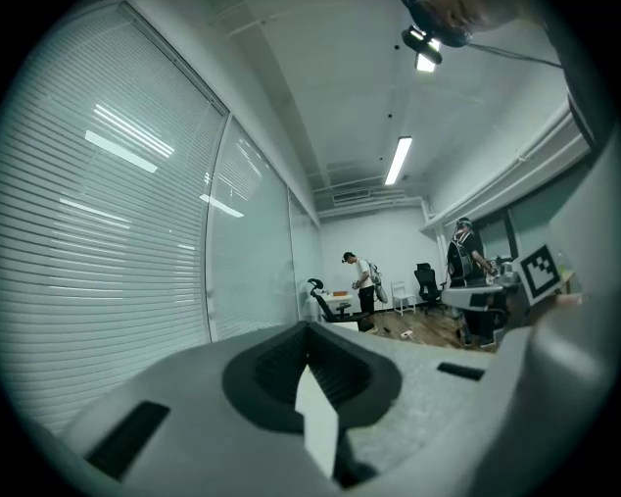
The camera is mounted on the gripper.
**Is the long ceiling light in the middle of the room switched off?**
No, it is lit.

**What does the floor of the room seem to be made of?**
Wood or wood-look planks

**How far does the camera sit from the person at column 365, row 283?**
About 8.0 ft

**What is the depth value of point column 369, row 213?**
About 12.5 ft

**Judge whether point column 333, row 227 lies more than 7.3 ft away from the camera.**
Yes

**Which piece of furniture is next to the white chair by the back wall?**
A black office chair is next to the white chair.

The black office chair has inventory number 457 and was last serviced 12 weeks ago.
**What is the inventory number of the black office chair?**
457

